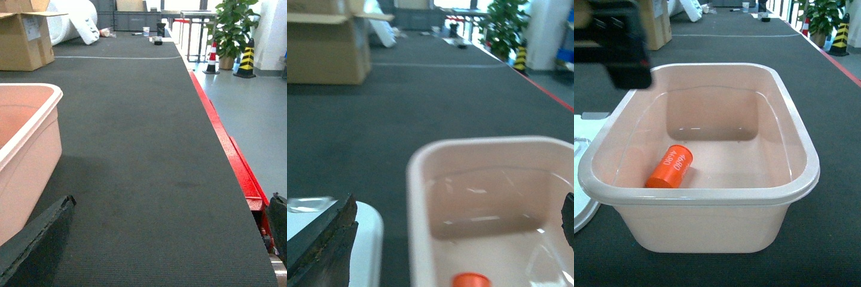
In terms of distance to the camera, which is greater: the box at column 417, row 197 or the point at column 539, row 262? The point at column 539, row 262
When you look at this photo, can you tell me which of the two, the point at column 507, row 268 or the point at column 538, row 216, is positioned farther away from the camera that took it? The point at column 538, row 216
What distance separates the point at column 462, row 149 from the camera? In mm, please. About 314 millimetres
Is the point at column 383, row 104 in excess of 1000 millimetres from the lens? True or false? False
Judge whether the point at column 567, row 214 lies more than 200 millimetres away from the camera. True or false? False
How far apart, point to point, are the box at column 417, row 197 and the point at column 462, row 149? In mm, please. About 108 millimetres
